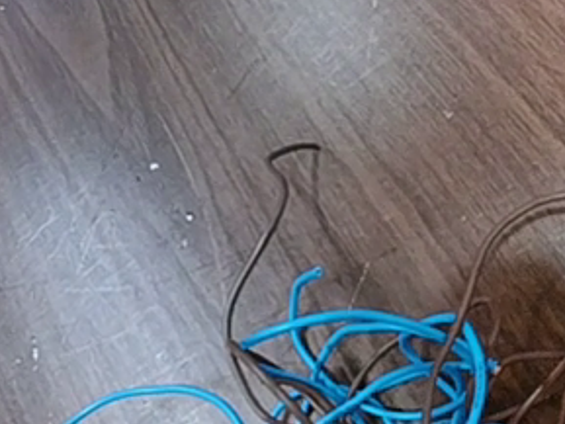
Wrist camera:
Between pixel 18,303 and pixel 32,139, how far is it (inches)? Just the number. 2.4
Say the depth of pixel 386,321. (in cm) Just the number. 13.3
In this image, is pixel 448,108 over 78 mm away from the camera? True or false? True.
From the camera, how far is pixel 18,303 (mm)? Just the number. 215
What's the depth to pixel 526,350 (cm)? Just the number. 15.3
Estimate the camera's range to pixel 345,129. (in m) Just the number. 0.183
